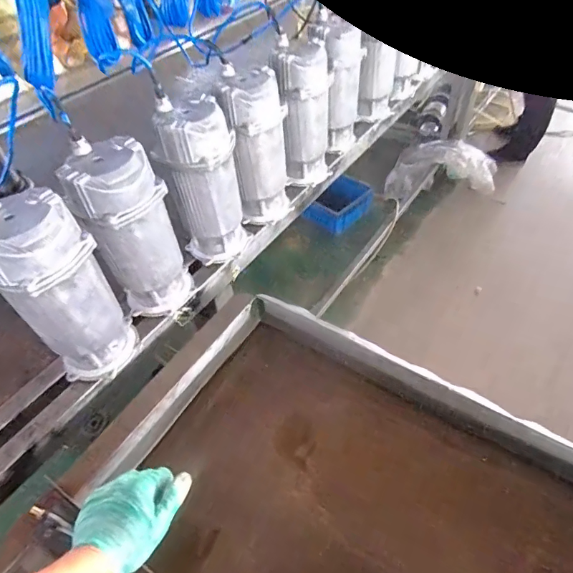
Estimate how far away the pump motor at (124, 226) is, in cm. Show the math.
Edges: (82, 137), (181, 307)
Actual span ≈ 33.0 cm
Span in the image = √((181 − 82)² + (307 − 137)²) = 197 px
Focal length ≈ 420 px
Depth = focal length × actual span / span in the image = 420 × 33.0 / 197 = 70.4 cm
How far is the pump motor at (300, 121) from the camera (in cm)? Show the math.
Edges: (297, 39), (308, 186)
Actual span ≈ 33.4 cm
Span in the image = √((308 − 297)² + (186 − 39)²) = 147 px
Depth = focal length × actual span / span in the image = 420 × 33.4 / 147 = 95.4 cm
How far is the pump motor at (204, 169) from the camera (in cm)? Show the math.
Edges: (186, 101), (208, 266)
Actual span ≈ 31.4 cm
Span in the image = √((208 − 186)² + (266 − 101)²) = 166 px
Depth = focal length × actual span / span in the image = 420 × 31.4 / 166 = 79.4 cm
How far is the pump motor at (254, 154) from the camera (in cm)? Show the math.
Edges: (229, 63), (262, 225)
Actual span ≈ 34.2 cm
Span in the image = √((262 − 229)² + (225 − 63)²) = 165 px
Depth = focal length × actual span / span in the image = 420 × 34.2 / 165 = 87.1 cm
